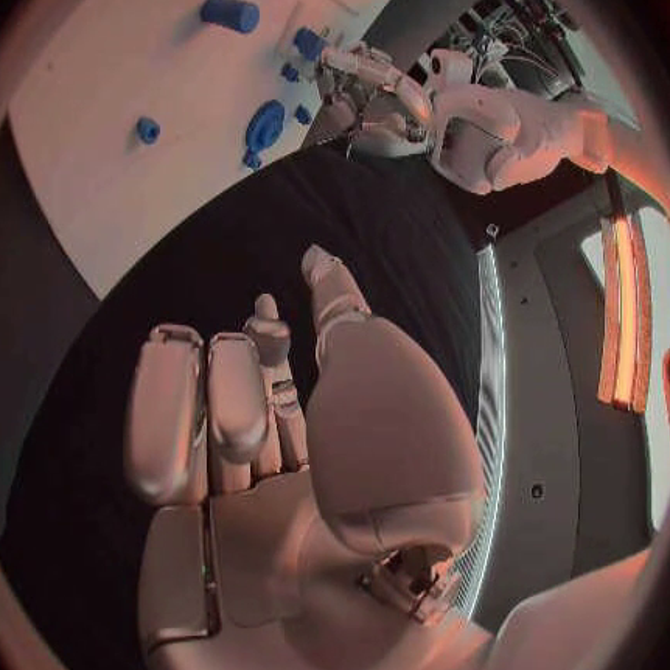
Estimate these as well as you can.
How far away from the viewer does pixel (372, 294) sit? Use millimetres. -> about 898 millimeters
I'm checking: pixel (485, 285) further than 900 millimeters from the camera? Return a boolean. -> true
Pixel (341, 162) is how far from the camera? Use millimetres. -> about 1060 millimeters
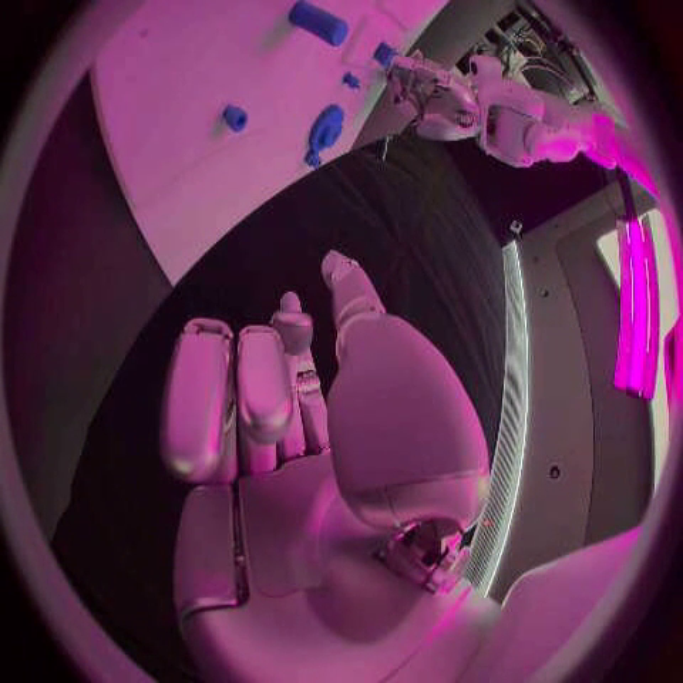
How far away from the viewer does pixel (437, 201) sit? Use millimetres. -> about 1210 millimeters
I'm checking: pixel (327, 207) further than 1800 millimeters from the camera? Return a boolean. -> false
Pixel (500, 397) is how far from the camera? Use millimetres. -> about 1055 millimeters
